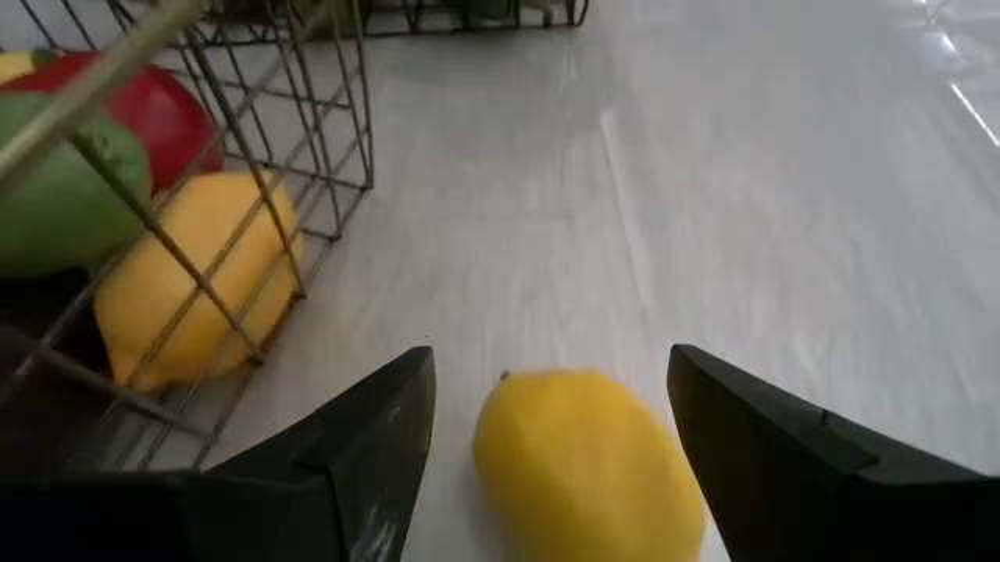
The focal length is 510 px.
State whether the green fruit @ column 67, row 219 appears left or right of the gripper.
left
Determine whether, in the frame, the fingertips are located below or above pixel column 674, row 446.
above
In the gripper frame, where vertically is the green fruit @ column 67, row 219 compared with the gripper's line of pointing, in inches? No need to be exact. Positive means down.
-1
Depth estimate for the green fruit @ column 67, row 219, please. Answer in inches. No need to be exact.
5
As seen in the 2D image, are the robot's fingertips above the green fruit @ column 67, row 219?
no
